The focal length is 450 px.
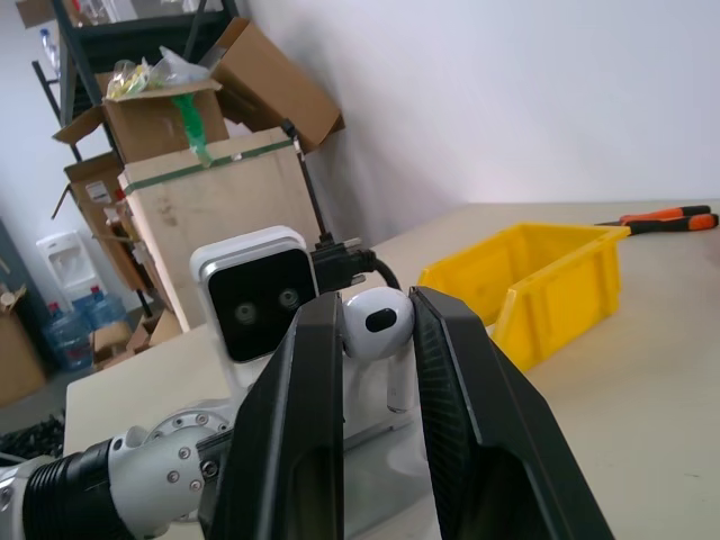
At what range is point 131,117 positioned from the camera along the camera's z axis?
98.0 cm

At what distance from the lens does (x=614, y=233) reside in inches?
14.89

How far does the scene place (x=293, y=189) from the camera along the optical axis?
3.516ft

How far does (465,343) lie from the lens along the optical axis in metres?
0.072

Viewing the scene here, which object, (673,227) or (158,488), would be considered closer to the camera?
(158,488)

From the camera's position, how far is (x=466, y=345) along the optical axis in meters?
0.071

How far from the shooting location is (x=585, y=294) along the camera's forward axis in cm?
37.3

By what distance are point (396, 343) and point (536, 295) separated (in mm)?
279

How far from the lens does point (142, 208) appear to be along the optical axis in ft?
2.932

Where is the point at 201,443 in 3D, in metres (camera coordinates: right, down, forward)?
(-0.072, 0.083, 0.209)

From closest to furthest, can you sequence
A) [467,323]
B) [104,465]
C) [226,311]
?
[467,323] → [226,311] → [104,465]

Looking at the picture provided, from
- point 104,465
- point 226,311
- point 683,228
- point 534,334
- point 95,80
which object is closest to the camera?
point 226,311

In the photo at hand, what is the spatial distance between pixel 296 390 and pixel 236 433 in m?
0.010

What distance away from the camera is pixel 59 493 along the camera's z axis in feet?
0.672

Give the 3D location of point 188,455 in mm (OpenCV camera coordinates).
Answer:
(-79, 89, 210)

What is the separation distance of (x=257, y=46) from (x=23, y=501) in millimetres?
1118

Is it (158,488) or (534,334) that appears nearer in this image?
(158,488)

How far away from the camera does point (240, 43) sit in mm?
1076

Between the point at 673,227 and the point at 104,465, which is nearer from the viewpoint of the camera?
the point at 104,465

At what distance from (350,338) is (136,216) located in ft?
3.123

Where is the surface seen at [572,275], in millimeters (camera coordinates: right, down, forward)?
(176, 5, 359)

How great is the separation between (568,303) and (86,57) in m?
1.230

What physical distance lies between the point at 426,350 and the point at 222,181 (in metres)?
0.965
